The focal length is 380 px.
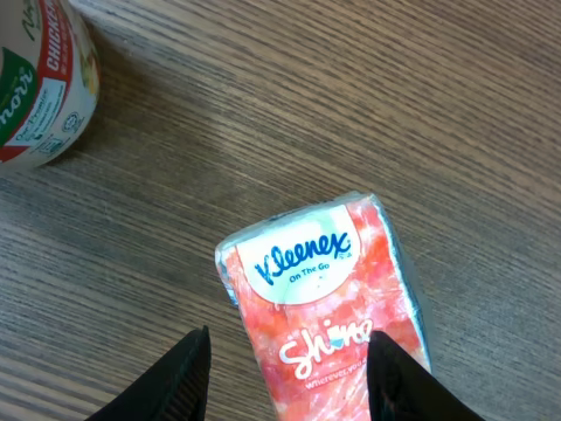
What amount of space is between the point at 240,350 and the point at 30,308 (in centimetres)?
7.7

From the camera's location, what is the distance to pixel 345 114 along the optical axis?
0.142m

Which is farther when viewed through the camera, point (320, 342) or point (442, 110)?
point (442, 110)

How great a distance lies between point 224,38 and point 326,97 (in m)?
0.043

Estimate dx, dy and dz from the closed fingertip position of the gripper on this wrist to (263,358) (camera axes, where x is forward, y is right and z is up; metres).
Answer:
(0.021, -0.007, -0.011)

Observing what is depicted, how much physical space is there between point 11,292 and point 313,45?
142mm

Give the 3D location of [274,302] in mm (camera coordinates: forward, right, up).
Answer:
(114, -2, -27)

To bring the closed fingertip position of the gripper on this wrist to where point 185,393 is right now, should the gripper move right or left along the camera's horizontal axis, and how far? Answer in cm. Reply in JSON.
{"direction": "left", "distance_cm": 2.1}

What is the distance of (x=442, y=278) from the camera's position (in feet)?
0.487

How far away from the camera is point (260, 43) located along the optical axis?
138mm

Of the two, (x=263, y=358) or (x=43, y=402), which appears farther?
(x=43, y=402)

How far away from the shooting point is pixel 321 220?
114 millimetres

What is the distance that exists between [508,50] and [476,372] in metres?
0.129

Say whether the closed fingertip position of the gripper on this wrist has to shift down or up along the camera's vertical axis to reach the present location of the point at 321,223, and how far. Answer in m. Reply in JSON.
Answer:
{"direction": "up", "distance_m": 0.031}

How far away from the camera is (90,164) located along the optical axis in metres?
0.136

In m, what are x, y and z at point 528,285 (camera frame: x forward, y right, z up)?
(0.151, 0.101, -0.031)

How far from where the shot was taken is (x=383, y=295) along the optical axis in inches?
4.57

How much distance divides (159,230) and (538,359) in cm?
16.1

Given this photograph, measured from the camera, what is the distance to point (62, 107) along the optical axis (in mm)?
109

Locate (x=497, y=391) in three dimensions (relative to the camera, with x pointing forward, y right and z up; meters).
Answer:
(0.153, 0.090, -0.075)

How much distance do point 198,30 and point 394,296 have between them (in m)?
0.113

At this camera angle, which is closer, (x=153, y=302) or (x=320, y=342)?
(x=320, y=342)

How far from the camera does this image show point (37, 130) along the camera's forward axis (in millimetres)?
105

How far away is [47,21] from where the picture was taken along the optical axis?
0.094 meters

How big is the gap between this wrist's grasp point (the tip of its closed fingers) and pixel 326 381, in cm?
3.1
